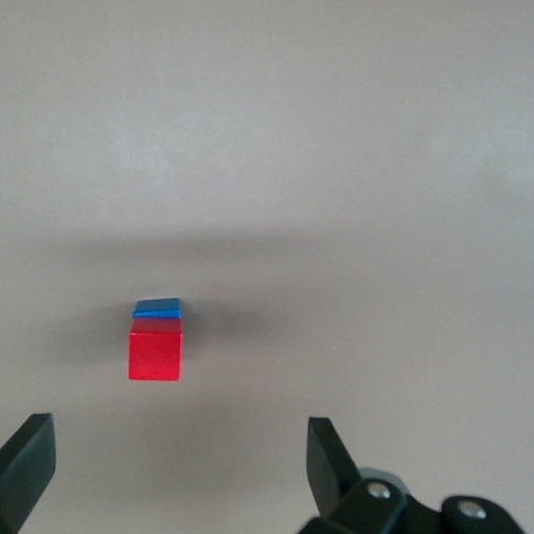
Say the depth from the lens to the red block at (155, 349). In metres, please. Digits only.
0.403
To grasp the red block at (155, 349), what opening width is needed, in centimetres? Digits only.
4.9
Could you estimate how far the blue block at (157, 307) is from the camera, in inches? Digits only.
18.2
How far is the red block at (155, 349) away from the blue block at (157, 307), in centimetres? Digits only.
6.8
